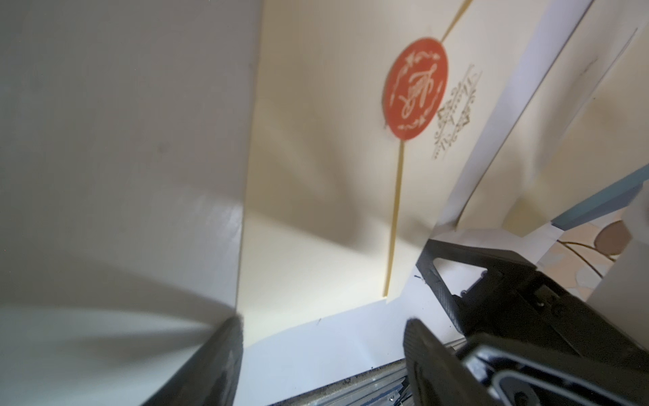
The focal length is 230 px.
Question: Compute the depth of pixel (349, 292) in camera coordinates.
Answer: ~13.7 cm

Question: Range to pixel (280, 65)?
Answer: ~6.1 cm

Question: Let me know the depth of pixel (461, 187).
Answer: ~14.4 cm

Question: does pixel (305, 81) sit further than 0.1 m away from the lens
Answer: no

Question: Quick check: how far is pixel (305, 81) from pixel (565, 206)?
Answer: ~25.8 cm

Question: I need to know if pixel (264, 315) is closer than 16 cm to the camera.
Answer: yes

